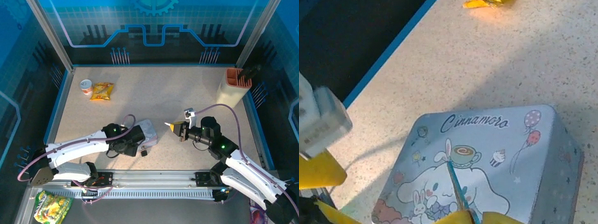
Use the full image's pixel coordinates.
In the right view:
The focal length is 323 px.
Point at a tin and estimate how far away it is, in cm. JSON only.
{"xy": [481, 157], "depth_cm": 27.9}
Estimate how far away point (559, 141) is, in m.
0.263
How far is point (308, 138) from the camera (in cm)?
22.7
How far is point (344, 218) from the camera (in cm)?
25.3
